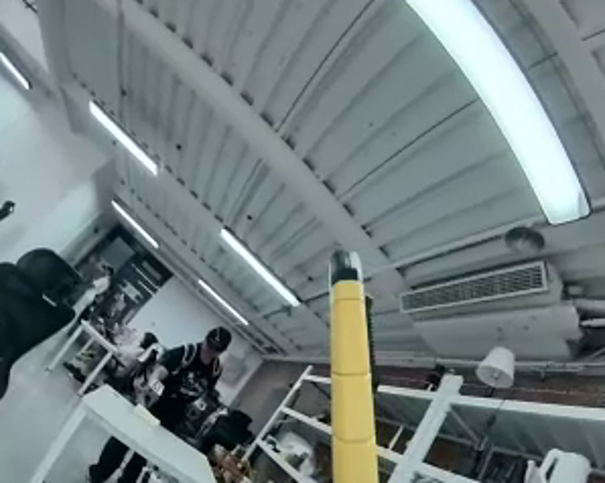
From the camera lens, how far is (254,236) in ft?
13.225

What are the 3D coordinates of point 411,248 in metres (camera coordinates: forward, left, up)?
(2.398, -0.857, -0.030)

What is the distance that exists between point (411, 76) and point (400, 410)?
218.2 cm

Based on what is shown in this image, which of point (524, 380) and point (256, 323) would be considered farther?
point (256, 323)

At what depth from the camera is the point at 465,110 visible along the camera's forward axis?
152.8 cm

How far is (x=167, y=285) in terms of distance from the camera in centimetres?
569.6

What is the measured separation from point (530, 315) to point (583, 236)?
56.6cm

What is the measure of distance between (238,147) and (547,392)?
10.707 ft

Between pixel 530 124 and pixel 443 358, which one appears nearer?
pixel 530 124

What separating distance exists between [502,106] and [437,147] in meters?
0.704

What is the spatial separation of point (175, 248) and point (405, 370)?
445.0 centimetres

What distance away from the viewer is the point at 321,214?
2.552 m

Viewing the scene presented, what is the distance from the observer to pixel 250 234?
4.053 meters

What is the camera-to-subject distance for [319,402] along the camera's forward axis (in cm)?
325.8

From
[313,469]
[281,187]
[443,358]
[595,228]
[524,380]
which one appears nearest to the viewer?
[595,228]

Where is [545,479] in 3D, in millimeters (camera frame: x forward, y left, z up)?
(697, -926, -844)

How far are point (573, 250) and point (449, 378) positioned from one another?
3.562 ft

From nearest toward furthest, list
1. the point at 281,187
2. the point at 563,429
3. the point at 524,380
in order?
the point at 563,429 < the point at 524,380 < the point at 281,187

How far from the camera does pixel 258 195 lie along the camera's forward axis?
11.039ft

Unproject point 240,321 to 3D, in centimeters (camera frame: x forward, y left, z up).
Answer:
(535.7, 112.4, -137.6)

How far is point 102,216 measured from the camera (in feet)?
19.901

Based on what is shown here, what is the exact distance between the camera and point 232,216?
4.035 metres

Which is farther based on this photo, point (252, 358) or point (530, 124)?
point (252, 358)
